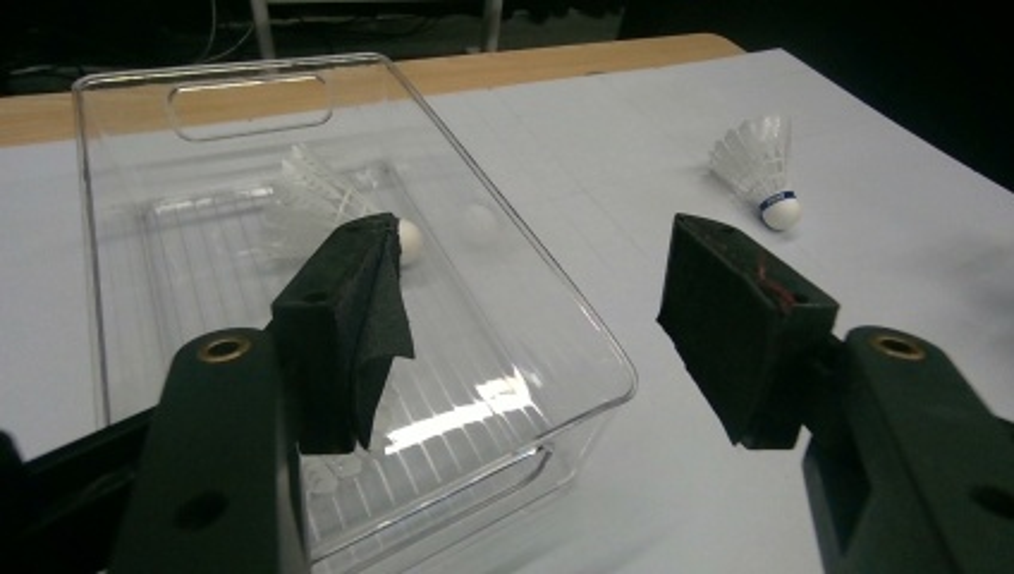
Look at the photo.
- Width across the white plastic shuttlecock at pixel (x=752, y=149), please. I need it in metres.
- I'd put it at 0.046 metres.
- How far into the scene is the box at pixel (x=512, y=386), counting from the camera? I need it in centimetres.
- I'd say 26.3 centimetres.
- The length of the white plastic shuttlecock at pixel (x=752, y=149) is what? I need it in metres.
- Probably 0.066 metres.
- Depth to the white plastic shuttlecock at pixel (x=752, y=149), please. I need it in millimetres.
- Its depth is about 378 millimetres.
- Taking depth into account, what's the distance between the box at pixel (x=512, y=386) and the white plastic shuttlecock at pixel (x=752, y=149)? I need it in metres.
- That's roughly 0.259 metres.
